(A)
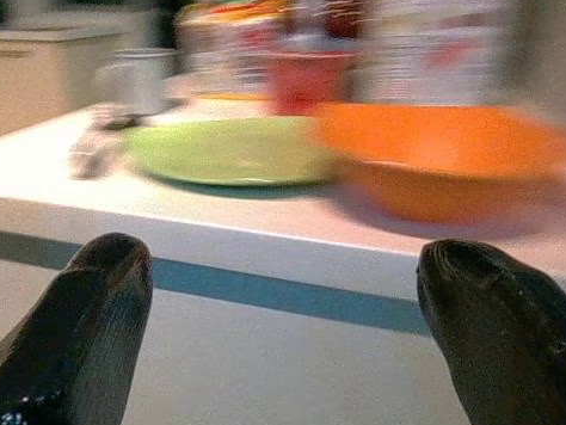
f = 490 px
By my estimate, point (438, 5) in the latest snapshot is 52.8 centimeters from the camera.
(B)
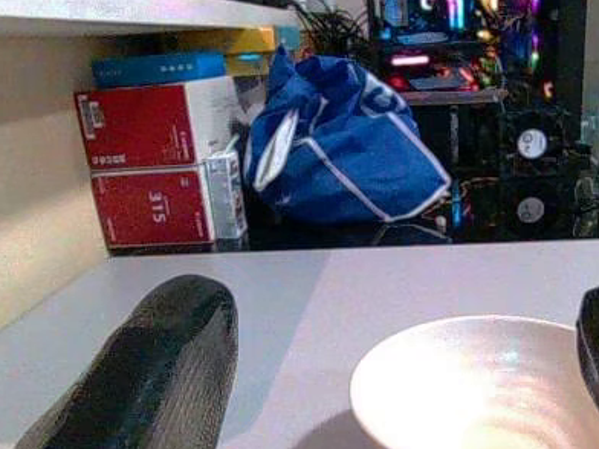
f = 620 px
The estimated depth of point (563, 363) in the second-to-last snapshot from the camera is 6.4 centimeters.
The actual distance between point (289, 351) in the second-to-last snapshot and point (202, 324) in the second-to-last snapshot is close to 6.8 centimeters.
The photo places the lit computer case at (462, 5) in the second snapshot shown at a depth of 120.8 centimeters.
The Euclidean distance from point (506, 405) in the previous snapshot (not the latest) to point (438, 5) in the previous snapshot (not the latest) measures 53.4 centimeters.
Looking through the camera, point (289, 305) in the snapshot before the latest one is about 32.7 centimeters away.
